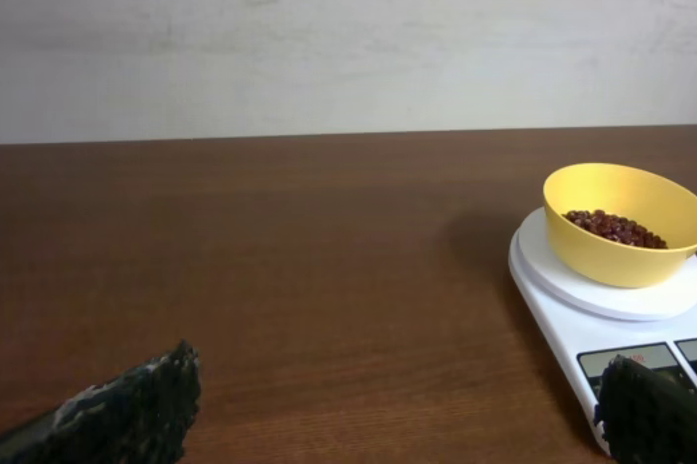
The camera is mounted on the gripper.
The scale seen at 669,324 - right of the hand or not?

Yes

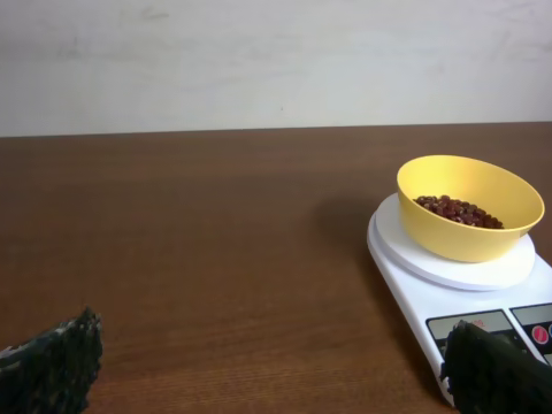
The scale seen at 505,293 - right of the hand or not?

Yes

